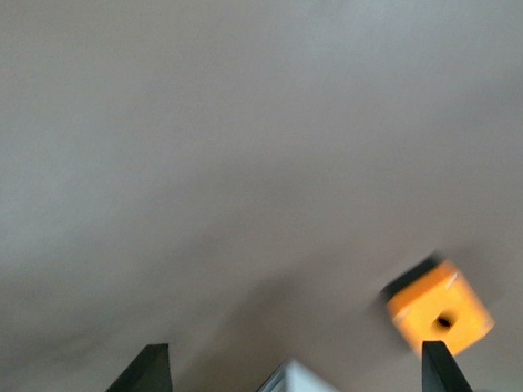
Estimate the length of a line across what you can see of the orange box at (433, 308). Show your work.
Physical size ≈ 9.9 cm
Opposite edges: (408, 270), (463, 351)
Apparent size = sqrt((463 - 408)^2 + (351 - 270)^2) = 98 px
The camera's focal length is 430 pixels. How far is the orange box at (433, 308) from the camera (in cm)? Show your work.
Depth = focal length * physical size / apparent size = 430 * 9.9 / 98 = 43.4 cm
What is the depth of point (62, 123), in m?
0.42
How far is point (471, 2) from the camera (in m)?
0.42
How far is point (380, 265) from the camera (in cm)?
48.3
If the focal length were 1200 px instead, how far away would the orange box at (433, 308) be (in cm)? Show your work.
Depth = focal length * physical size / apparent size = 1200 * 9.9 / 98 = 121.2 cm
